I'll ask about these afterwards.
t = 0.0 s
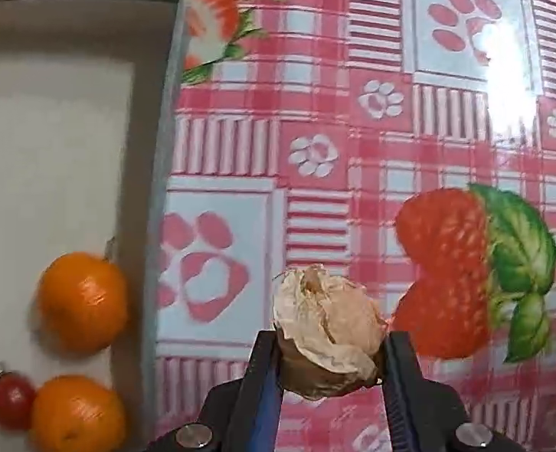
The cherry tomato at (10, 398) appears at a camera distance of 6.1 inches.
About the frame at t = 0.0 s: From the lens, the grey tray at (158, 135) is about 6.1 inches away.
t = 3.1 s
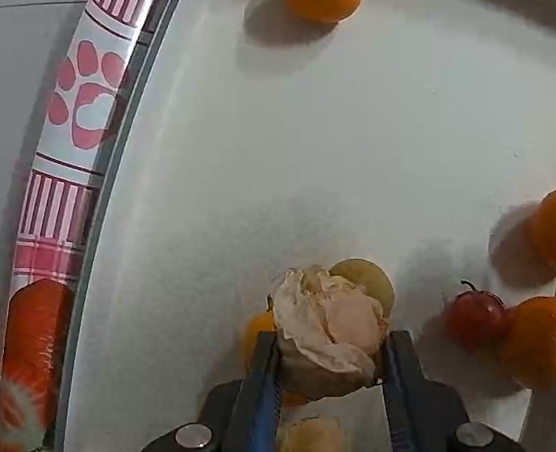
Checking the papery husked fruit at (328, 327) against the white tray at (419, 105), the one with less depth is the papery husked fruit.
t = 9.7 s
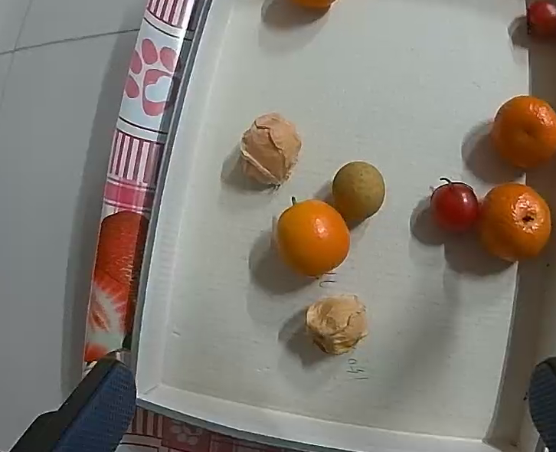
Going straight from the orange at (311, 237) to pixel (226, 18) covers 5.9 inches.
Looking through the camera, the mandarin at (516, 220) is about 7.7 inches away.
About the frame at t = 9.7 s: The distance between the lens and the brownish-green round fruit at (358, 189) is 8.6 inches.
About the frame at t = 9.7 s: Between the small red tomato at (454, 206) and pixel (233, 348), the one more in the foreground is the small red tomato at (454, 206).
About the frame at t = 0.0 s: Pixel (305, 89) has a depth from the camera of 7.6 inches.
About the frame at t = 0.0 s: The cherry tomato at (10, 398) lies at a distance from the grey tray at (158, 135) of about 4.6 inches.
